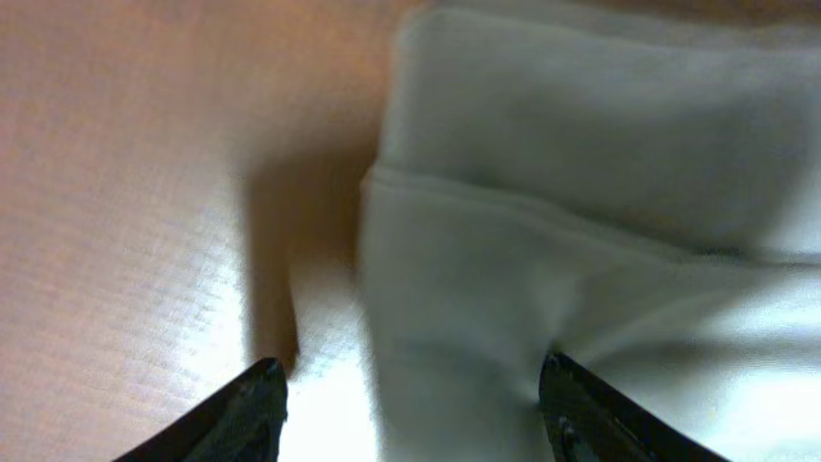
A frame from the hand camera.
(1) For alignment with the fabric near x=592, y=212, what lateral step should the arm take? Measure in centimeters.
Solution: 4.2 to the right
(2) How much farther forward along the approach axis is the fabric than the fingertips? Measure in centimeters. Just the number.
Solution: 1.7
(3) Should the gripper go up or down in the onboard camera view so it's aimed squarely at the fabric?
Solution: up
